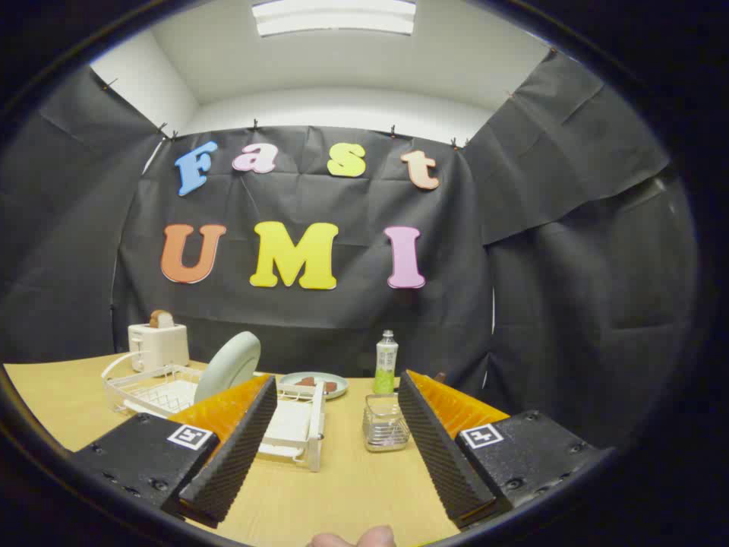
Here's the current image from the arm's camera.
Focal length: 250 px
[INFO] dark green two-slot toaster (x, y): Not in view.
[INFO] true distance the point at [184, 271] to the dish rack seen at [150, 391]: 67.1 cm.
[INFO] pixel of the toaster: [158, 344]
[INFO] Euclidean distance the point at [348, 119] to the basket seen at [385, 424]: 158.0 cm.
